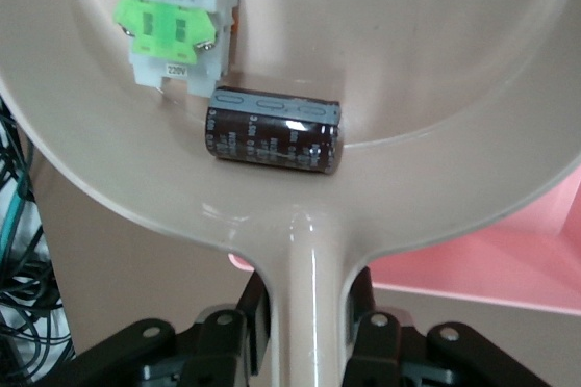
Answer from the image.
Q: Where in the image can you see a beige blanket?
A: Not visible.
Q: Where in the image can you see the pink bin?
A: (541, 250)
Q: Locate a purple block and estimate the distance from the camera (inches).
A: Not in frame.
